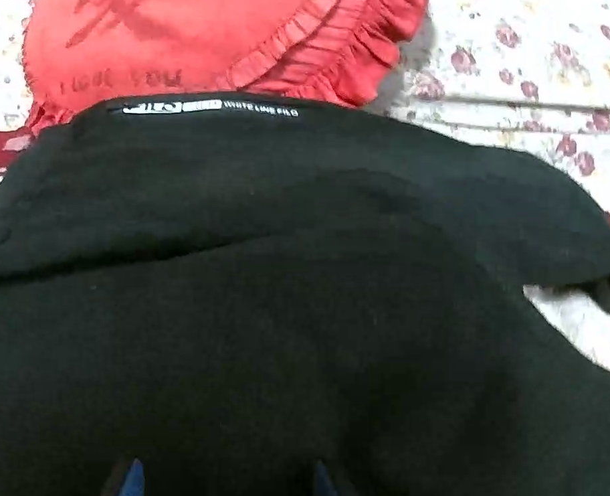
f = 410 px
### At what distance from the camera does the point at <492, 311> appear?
15.8 cm.

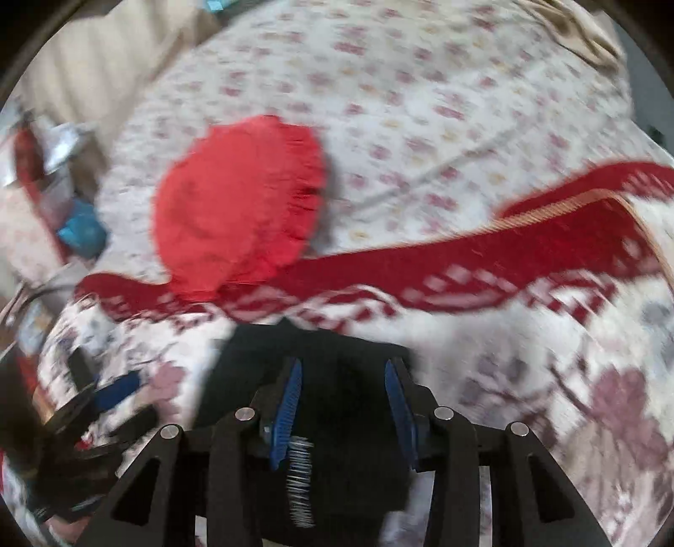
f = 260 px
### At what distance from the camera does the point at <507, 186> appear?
32.7 cm.

